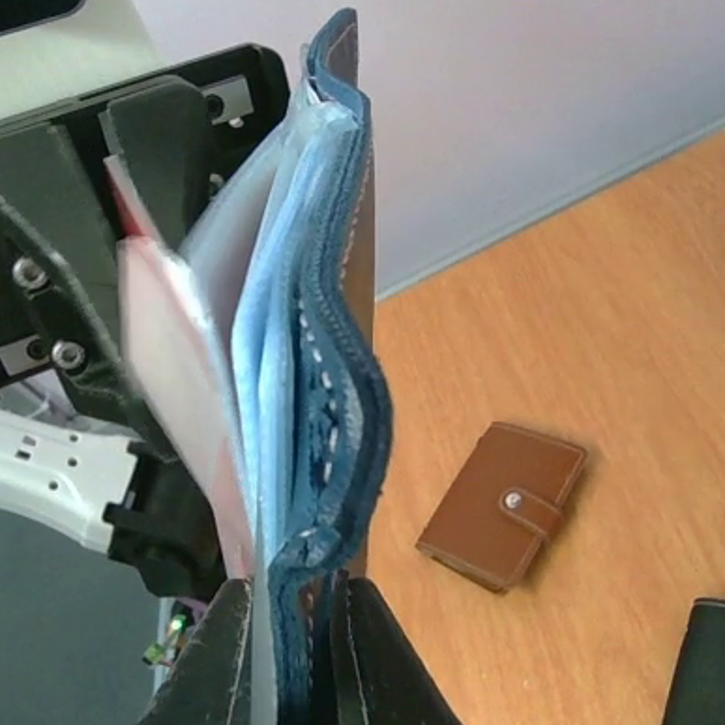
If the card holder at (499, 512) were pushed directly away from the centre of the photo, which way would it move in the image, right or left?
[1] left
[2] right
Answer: 2
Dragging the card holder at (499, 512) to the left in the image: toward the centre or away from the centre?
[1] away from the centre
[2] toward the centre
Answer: 2
